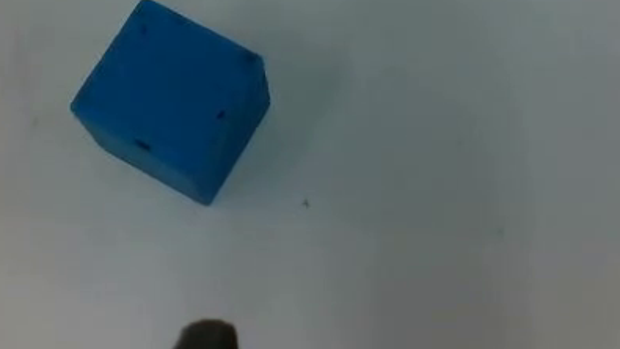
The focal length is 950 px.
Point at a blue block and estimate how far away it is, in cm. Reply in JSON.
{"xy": [175, 101], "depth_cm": 32.5}
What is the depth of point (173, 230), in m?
0.361
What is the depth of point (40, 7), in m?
0.396
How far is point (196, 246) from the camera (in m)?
0.359
